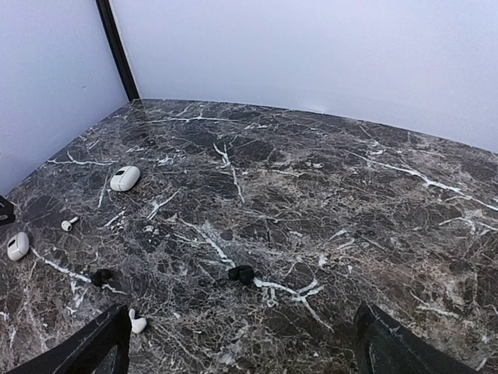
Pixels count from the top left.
[request] Nearest to the fingers out of the dark blob at <101, 276> and the white earbud at <66, 225>?
[reply] the dark blob
